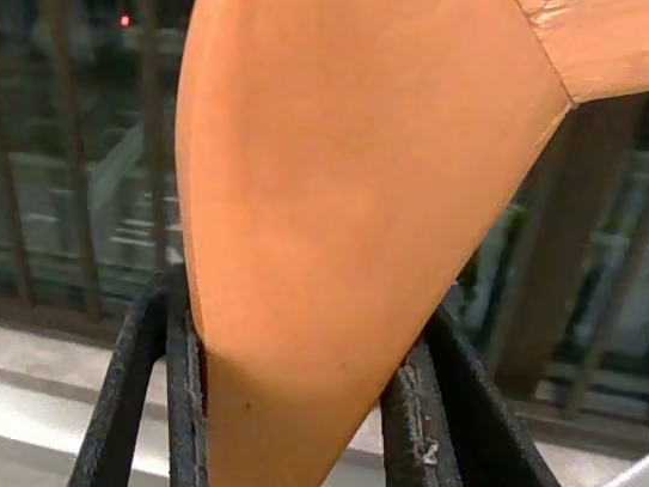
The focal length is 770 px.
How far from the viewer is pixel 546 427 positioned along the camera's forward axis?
1.159 m

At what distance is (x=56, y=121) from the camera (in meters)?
1.090

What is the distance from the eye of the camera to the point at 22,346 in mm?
1277

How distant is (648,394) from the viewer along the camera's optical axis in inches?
45.46

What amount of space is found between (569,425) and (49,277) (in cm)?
85.0

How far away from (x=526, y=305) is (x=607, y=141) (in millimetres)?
249

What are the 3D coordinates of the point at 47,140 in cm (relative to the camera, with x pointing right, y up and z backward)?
(-40.3, 15.0, -111.3)

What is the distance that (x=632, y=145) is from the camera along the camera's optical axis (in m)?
0.953

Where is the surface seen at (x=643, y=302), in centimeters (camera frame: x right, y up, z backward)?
(41.1, -7.9, -106.8)

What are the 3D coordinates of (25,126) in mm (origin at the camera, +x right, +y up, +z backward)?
(-432, 171, -1107)

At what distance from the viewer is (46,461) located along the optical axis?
136.7cm

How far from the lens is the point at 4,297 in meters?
1.302

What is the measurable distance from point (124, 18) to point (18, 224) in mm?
404

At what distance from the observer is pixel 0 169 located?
1141 millimetres

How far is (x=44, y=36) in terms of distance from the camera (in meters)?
1.018
